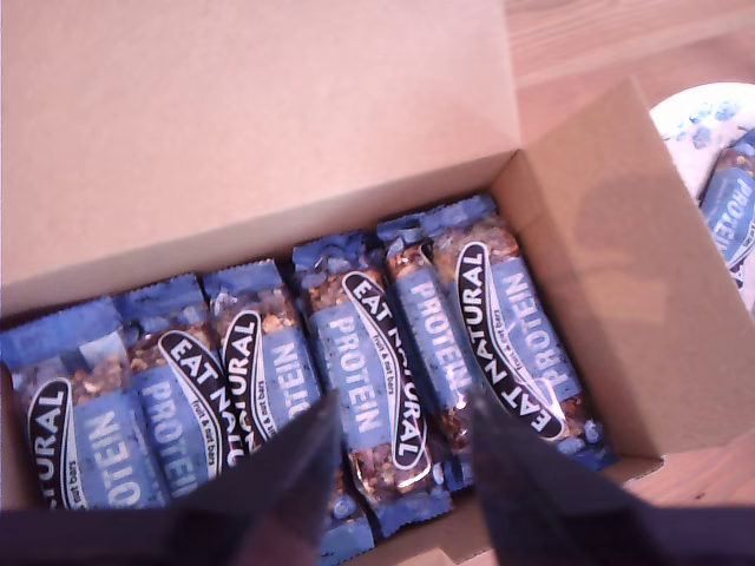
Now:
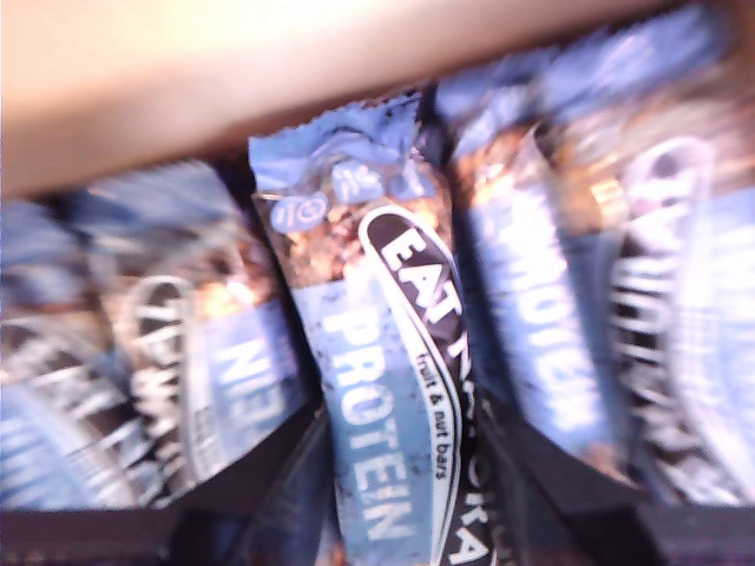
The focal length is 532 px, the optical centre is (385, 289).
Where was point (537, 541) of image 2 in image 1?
on the gripper
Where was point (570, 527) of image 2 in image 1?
on the gripper
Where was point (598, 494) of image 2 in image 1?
on the gripper
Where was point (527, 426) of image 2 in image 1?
on the gripper
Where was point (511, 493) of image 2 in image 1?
on the gripper
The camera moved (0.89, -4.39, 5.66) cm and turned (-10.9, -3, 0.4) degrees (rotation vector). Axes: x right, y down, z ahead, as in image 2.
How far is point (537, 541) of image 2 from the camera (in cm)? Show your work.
In image 1: it moves with the camera, so can't triangulate
Depth by eye ≈ 8.4 cm
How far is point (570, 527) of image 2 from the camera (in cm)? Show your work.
In image 1: it moves with the camera, so can't triangulate
Depth by eye ≈ 7.3 cm
